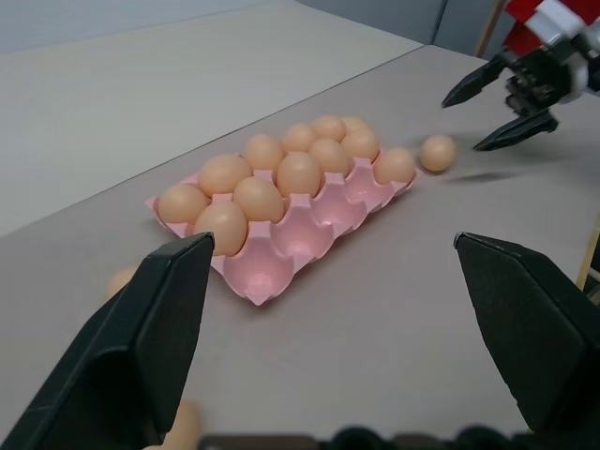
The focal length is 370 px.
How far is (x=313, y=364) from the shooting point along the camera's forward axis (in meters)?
0.233

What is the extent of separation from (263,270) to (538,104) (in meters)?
0.327

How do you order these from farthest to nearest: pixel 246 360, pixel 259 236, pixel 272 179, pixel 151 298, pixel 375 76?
1. pixel 375 76
2. pixel 272 179
3. pixel 259 236
4. pixel 246 360
5. pixel 151 298

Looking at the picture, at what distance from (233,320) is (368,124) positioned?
0.325 m

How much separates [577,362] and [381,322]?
0.206 meters

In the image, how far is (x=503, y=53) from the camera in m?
0.377

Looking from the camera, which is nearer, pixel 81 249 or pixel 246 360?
pixel 246 360

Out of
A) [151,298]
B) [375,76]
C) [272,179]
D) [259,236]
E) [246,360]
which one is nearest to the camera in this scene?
[151,298]

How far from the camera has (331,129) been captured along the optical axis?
38.4 centimetres

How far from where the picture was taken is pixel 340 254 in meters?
0.311

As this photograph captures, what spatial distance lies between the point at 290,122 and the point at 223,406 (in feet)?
1.132

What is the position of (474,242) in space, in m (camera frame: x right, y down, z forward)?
(0.045, 0.004, 0.095)

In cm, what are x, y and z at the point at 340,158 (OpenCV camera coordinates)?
(3.7, -6.4, 34.2)

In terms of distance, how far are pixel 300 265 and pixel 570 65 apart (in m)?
0.314

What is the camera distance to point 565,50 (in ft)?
1.087

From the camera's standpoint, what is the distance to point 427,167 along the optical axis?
1.326 ft

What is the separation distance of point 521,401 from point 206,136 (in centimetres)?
40.0

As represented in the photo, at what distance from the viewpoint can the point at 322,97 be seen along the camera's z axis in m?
0.524

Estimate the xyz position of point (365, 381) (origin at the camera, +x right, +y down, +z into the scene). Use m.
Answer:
(0.040, 0.095, 0.227)

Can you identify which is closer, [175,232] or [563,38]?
[175,232]

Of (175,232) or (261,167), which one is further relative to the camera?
(261,167)

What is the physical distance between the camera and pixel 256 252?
0.269 m

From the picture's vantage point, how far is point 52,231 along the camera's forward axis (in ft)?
0.959
